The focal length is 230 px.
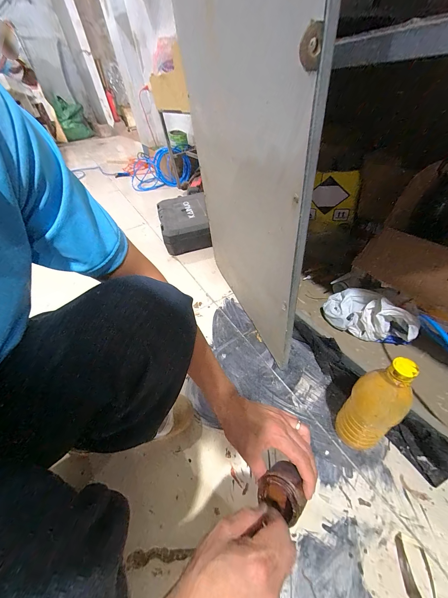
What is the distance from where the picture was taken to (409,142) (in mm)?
463

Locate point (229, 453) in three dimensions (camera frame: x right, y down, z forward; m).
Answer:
(0.011, 0.319, 0.483)

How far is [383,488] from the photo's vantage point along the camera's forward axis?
0.42 meters

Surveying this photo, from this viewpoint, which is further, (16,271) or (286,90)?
(286,90)

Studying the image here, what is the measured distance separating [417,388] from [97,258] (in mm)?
661

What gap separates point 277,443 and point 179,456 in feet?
0.89

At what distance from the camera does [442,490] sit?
404 millimetres

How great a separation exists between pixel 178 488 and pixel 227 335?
371 mm

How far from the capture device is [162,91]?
1.13 meters

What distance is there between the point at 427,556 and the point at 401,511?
0.05 meters

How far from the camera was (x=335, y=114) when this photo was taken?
457mm

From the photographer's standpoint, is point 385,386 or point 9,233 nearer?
point 9,233

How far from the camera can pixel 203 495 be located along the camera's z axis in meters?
0.44

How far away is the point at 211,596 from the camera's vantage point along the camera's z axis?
21.5 cm

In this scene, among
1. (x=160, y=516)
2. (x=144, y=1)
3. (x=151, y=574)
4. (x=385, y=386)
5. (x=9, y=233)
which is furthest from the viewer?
(x=144, y=1)

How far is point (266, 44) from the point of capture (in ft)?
0.86

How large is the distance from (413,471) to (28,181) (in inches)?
27.97

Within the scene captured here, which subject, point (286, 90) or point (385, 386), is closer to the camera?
point (286, 90)

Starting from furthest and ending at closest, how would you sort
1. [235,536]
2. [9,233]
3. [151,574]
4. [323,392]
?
[323,392], [151,574], [235,536], [9,233]

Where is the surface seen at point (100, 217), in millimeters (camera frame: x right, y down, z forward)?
(-154, -101, 291)

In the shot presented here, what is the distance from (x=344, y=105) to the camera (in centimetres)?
40.6

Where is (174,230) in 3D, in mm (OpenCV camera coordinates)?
(-218, -301, 1025)

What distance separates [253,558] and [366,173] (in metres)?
0.81
